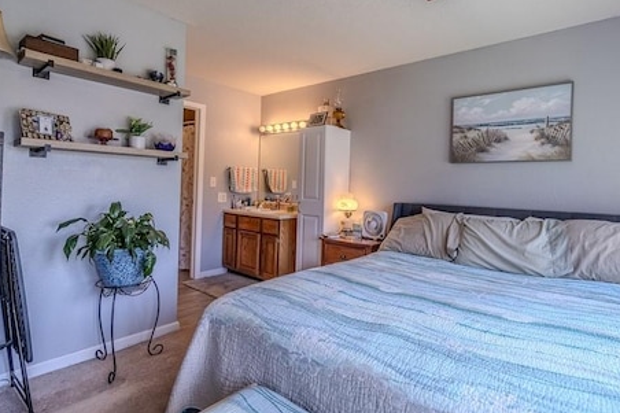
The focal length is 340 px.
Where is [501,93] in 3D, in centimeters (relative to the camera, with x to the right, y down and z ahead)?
(167, -98, 271)

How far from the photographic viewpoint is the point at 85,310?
2.53 m

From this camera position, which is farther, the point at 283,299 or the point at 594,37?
the point at 594,37

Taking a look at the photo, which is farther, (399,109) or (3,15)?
(399,109)

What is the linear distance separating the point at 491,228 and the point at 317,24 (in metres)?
2.09

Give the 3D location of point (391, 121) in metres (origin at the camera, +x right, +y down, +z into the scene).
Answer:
(0.90, -0.93, 3.50)

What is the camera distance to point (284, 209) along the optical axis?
14.5 ft

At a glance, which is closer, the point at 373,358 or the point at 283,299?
the point at 373,358

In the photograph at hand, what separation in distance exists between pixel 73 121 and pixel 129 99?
405 mm

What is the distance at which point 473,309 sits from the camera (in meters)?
1.49

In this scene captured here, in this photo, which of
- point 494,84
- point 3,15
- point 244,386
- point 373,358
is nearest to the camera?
point 373,358

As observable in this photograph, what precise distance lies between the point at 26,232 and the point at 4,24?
1.26m

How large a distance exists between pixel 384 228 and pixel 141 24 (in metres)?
2.78

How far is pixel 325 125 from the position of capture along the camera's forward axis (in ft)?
12.1

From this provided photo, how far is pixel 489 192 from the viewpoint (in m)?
2.86

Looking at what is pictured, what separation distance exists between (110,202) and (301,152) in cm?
211

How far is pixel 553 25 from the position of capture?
238 cm

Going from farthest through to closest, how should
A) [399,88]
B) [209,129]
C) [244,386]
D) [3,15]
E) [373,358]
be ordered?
1. [209,129]
2. [399,88]
3. [3,15]
4. [244,386]
5. [373,358]

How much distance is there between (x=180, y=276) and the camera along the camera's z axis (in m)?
4.61

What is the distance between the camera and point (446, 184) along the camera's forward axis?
3.12 m

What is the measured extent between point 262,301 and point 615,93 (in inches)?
112

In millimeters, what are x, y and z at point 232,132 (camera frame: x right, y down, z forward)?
(-1025, -1030, 4590)

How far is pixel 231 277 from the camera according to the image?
4.51 m
